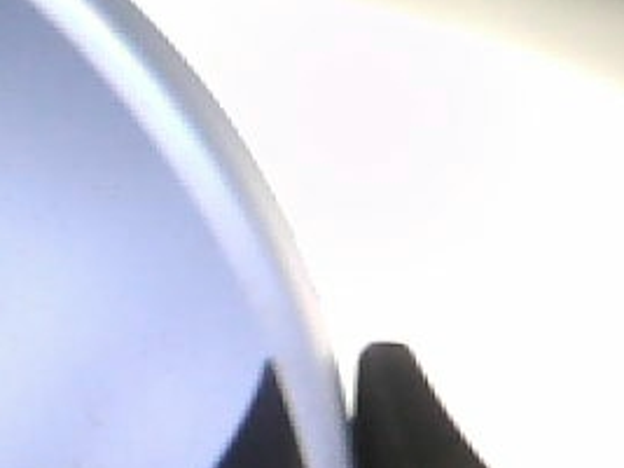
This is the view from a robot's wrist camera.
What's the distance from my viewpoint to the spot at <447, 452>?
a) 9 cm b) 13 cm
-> a
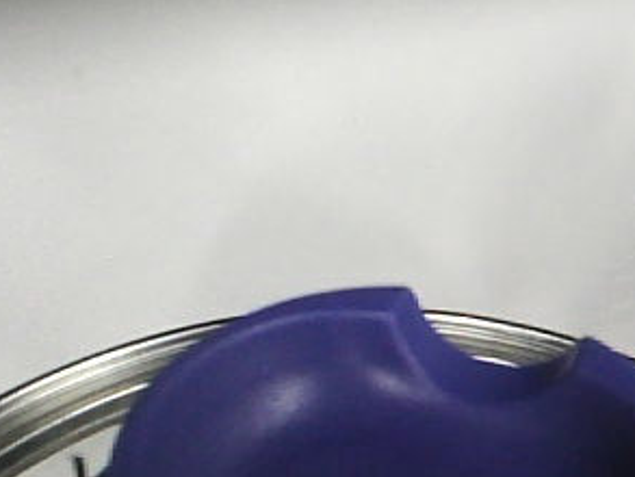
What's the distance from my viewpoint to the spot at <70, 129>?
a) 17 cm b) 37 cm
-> b
